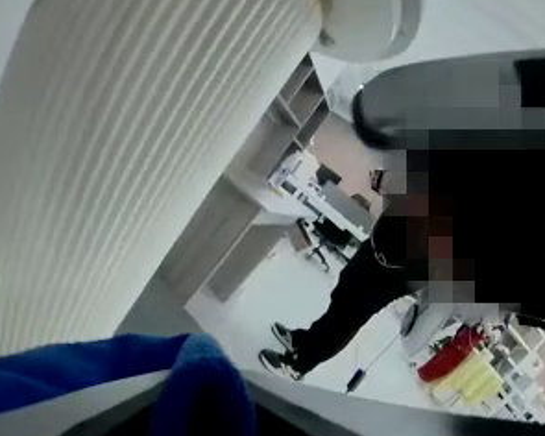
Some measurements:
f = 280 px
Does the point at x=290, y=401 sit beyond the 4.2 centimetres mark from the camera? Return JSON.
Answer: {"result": true}
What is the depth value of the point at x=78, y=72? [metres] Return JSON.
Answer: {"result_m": 0.17}
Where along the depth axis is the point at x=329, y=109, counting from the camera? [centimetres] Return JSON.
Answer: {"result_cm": 163}
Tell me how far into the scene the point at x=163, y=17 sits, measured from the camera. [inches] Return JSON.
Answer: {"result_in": 7}
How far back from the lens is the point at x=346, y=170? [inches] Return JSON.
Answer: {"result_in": 177}
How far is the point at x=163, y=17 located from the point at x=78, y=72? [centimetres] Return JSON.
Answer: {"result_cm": 8}
